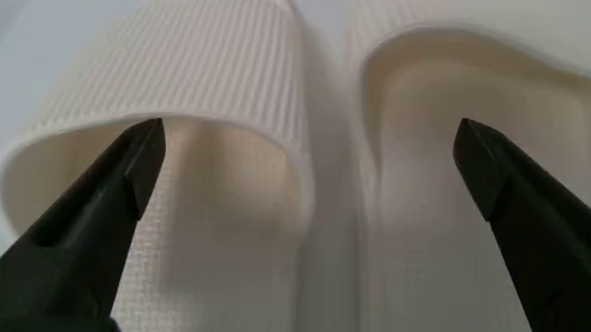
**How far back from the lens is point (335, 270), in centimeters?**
16.1 cm

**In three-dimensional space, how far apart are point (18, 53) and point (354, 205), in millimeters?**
215 mm

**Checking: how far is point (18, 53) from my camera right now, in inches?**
8.9 in

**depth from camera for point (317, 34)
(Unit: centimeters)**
21.7 cm

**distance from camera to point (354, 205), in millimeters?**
173 mm

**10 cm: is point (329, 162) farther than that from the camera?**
Yes

